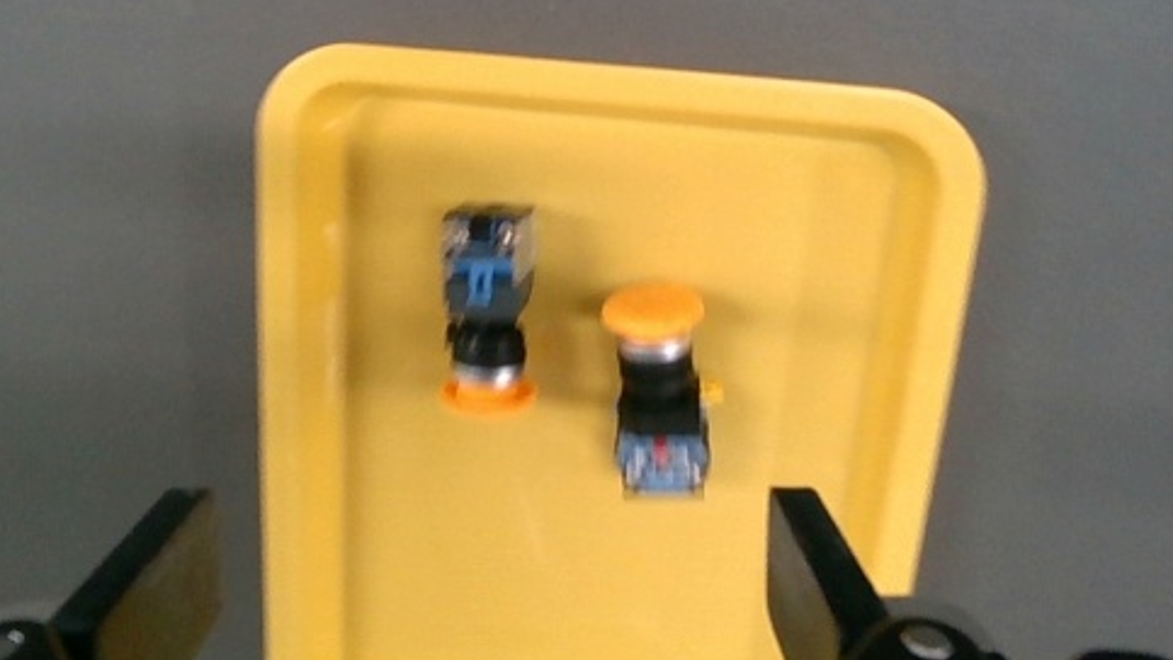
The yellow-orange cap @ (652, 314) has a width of 0.037 m.
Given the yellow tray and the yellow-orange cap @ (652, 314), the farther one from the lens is the yellow tray.
